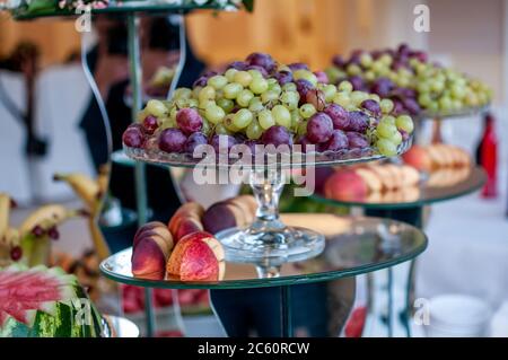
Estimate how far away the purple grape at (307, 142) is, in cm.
96.9
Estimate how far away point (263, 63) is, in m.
1.136
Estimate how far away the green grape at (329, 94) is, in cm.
107.1
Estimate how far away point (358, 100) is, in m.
1.114
